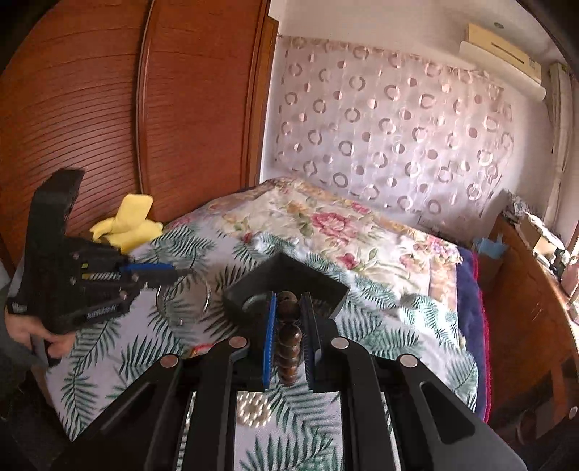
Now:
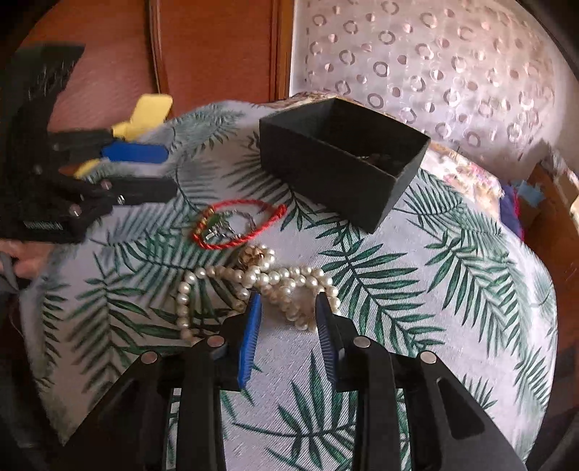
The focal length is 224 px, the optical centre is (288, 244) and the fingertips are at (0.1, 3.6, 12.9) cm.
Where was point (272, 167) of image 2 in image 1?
[232, 319]
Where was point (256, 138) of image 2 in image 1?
[221, 282]
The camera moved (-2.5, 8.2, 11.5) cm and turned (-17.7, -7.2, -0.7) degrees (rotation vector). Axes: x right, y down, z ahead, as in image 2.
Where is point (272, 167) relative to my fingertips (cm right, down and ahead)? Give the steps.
Match in image 1: (232, 319)
Lens distortion: too large to triangulate
Depth ≈ 20.3 cm
Right of the camera ≈ -1.5 cm
Down from the camera ≈ -7.2 cm
From the fingertips = (right, down, depth) − fingertips = (-1.5, -7.2, 20.3) − (0.1, 3.6, 12.9) = (-1.6, -10.8, 7.4) cm
Between the fingers? no
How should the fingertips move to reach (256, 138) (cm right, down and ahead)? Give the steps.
Match in image 1: (221, 282)
Lens distortion: too large to triangulate
Depth ≈ 26.2 cm
Right of the camera ≈ -4.1 cm
Down from the camera ≈ -13.5 cm
From the fingertips = (right, down, depth) − fingertips = (-4.1, -13.5, 26.2) − (0.1, 3.6, 12.9) = (-4.2, -17.1, 13.3) cm
Between the fingers? no
